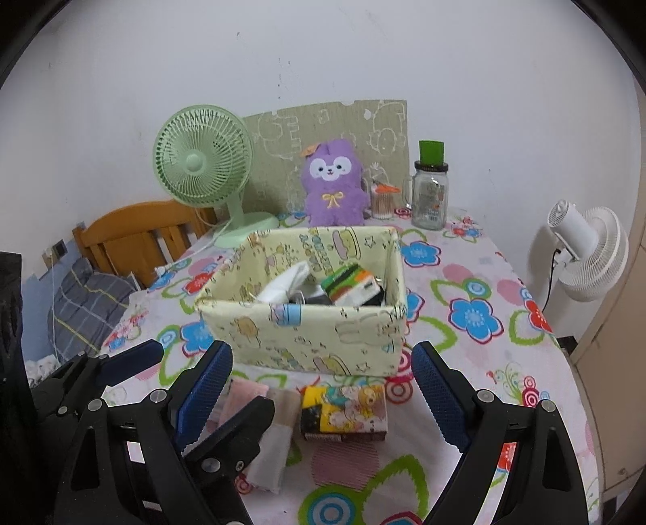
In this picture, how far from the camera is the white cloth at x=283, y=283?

26.8 cm

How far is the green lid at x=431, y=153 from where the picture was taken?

40.1 cm

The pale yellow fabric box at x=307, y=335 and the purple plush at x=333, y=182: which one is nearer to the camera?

the pale yellow fabric box

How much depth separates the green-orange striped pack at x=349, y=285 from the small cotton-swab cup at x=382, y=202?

26.5 cm

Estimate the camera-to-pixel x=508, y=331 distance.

24.4 cm

